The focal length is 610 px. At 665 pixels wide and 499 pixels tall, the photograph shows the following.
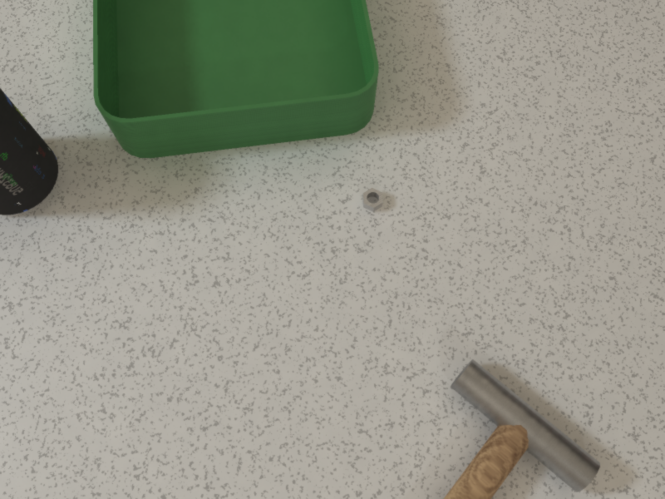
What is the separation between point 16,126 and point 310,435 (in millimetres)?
313

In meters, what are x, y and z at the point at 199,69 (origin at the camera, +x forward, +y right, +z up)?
(0.561, -0.122, 0.165)

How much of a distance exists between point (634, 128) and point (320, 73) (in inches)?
11.24

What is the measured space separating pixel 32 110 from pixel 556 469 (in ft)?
1.707

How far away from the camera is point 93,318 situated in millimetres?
481

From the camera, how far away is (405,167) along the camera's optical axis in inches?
20.89

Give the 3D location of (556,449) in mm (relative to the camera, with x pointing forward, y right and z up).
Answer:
(424, 155, -138)

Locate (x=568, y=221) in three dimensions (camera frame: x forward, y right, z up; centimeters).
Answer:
(51.4, 19.8, 2.3)

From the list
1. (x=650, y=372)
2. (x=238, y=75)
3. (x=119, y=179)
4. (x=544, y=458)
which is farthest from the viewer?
(x=238, y=75)

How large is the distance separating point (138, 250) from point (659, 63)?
50.0cm

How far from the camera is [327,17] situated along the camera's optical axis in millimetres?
583

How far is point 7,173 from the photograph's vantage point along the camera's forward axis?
46.0cm

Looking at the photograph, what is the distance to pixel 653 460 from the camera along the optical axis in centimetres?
44.7

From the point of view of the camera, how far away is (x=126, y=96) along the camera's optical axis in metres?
0.550

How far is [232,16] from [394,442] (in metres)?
0.411

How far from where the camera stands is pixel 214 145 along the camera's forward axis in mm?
527

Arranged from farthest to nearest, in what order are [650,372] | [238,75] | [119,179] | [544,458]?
[238,75] > [119,179] > [650,372] > [544,458]

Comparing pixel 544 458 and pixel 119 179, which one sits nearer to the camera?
pixel 544 458

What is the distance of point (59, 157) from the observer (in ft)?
1.743

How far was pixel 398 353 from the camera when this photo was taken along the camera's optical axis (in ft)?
1.553

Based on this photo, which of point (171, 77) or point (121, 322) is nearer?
point (121, 322)

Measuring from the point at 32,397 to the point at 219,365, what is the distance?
140mm

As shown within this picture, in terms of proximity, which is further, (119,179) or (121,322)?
(119,179)
